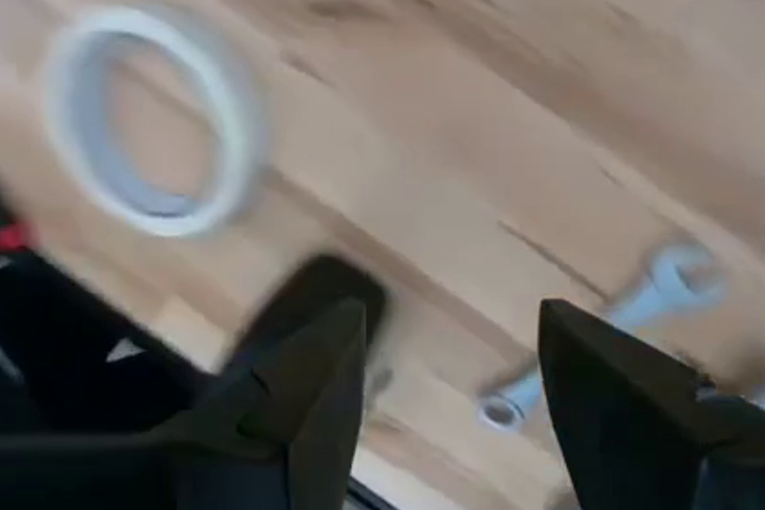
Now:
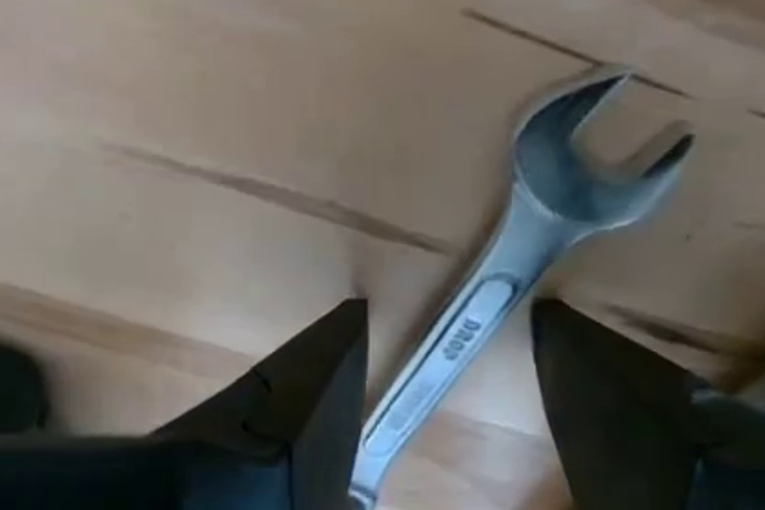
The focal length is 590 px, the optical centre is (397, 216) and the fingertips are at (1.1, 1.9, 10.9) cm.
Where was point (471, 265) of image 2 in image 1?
[612, 304]
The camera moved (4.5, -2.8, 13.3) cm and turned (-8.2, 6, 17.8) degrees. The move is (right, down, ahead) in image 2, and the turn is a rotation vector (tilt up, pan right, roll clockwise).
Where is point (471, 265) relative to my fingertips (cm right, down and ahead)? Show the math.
Same point in image 1: (612, 304)
Lens distortion: small
Without the rotation = (612, 304) rotated by (8.2, -6, -17.8) degrees = (548, 161)
Parallax in y = 161 − 265 = -104 px
Pixels from centre = 161 − 216 = -55 px
Depth = (focal length × move down − pixels from centre × move ahead) ÷ parallax = (590 × (-2.8) − (-55) × 13.3) ÷ (-104) = (-1652 − (-731.5)) ÷ (-104) = -920.5 ÷ (-104) = 8.9 cm
Right of the camera = (x − centre x) × depth ÷ focal length = (471 − 397) × 8.9 ÷ 590 = 1.1 cm
Down from the camera = (y − centre y) × depth ÷ focal length = (265 − 216) × 8.9 ÷ 590 = 0.7 cm
Offset = (right, down, depth) − fingertips = (1.1, 0.7, 8.9) − (1.1, 1.9, 10.9) = (0.0, -1.2, -2.0) cm
Between the fingers? maybe
